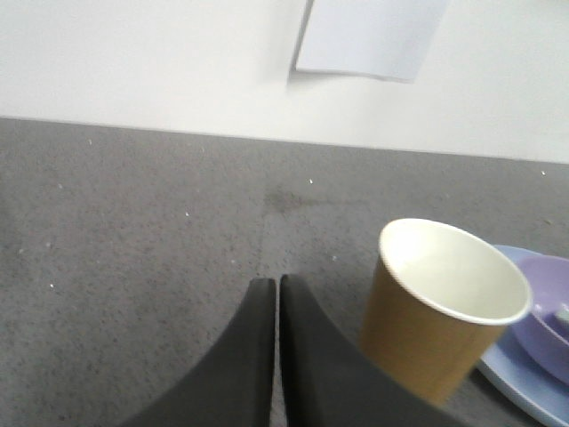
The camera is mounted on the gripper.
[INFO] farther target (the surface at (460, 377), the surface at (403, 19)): the surface at (403, 19)
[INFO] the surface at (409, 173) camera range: 662 millimetres
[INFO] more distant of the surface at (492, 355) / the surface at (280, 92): the surface at (280, 92)
